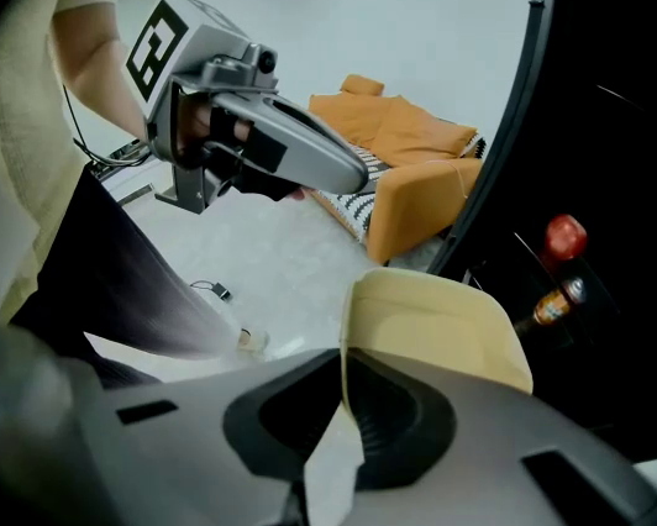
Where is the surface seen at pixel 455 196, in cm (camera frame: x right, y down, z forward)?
(56.5, -29.5, 70.2)

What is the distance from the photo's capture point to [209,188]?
0.419ft

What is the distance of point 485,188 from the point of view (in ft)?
0.692

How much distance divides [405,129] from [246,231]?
111.4 cm

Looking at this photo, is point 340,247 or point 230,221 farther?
point 230,221

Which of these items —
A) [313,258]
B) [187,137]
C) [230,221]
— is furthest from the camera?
[230,221]

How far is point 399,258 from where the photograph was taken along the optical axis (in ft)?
3.191

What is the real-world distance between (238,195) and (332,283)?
1.181 m

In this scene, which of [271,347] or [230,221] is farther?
[230,221]

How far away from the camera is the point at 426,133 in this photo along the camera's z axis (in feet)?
2.238

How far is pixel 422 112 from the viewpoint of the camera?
0.716m

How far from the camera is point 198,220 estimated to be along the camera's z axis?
1.272 meters

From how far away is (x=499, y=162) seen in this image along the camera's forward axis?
6.93 inches

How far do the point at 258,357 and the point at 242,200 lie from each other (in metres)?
1.223

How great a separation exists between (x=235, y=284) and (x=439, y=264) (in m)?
0.919

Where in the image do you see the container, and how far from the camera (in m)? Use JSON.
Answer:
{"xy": [443, 329], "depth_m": 0.145}

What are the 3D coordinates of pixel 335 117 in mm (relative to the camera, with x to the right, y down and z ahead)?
(40, -1087, 1176)

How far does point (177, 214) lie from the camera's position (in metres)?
1.333
